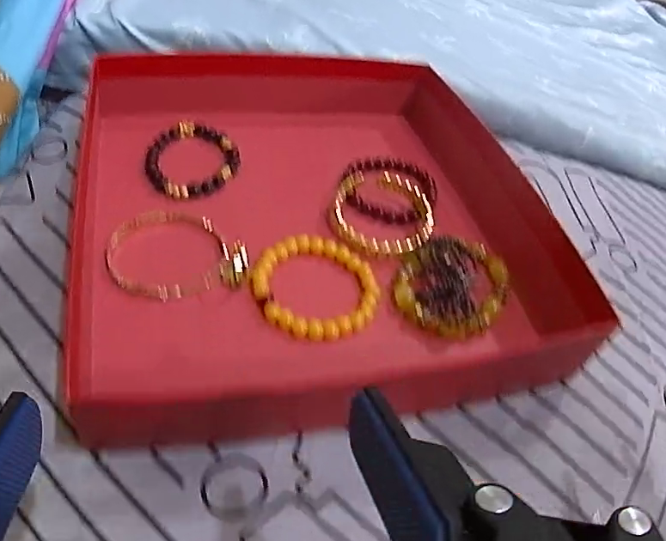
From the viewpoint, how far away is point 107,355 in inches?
8.24

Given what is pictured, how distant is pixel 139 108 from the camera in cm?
32.3

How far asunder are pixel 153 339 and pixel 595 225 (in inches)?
12.74

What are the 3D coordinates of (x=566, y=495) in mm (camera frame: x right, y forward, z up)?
(117, 218, -103)

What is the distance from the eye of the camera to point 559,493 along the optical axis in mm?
218

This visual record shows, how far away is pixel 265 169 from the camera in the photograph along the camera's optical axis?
31.8cm

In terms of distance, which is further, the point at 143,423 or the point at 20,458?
the point at 143,423

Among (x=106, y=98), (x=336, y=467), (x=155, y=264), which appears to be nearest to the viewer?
(x=336, y=467)

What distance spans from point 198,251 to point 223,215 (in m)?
0.031

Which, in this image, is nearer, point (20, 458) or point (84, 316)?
point (20, 458)

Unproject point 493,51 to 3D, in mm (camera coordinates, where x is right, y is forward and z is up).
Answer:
(165, 465, 203)

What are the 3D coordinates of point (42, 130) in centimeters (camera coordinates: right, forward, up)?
(-19.1, 30.7, 9.6)

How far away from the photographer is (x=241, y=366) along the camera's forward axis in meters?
0.224

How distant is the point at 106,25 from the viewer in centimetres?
35.7

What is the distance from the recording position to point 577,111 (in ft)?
1.403

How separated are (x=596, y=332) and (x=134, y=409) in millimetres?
196

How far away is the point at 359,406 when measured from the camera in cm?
11.6

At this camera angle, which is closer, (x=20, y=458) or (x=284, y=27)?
(x=20, y=458)

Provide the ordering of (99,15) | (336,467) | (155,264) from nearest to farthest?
(336,467)
(155,264)
(99,15)

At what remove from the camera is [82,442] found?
0.564ft

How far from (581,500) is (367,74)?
0.299 metres

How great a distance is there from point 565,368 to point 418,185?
155 mm

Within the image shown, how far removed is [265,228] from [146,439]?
0.454 feet
